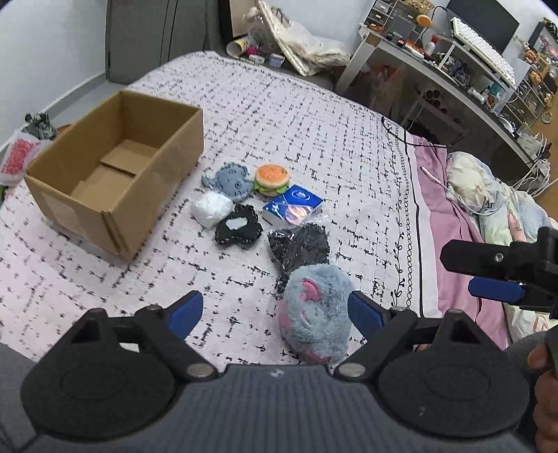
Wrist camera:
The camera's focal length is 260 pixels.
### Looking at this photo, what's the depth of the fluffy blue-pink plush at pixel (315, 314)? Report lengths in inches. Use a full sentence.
The z-distance from the camera to the fluffy blue-pink plush at pixel (315, 314) is 8.6in.

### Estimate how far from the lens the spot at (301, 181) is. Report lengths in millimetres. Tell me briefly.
From the lens, the spot at (301, 181) is about 399mm away.

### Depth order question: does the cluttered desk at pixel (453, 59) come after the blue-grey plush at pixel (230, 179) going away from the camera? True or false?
true

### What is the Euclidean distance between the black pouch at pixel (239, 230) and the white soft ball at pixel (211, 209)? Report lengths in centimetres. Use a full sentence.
The white soft ball at pixel (211, 209) lies at a distance from the black pouch at pixel (239, 230) of about 4.2cm.

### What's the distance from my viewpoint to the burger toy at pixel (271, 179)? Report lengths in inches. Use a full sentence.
The distance between the lens and the burger toy at pixel (271, 179) is 13.4in.

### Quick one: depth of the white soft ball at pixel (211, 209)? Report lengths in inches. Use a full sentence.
The depth of the white soft ball at pixel (211, 209) is 11.8in.

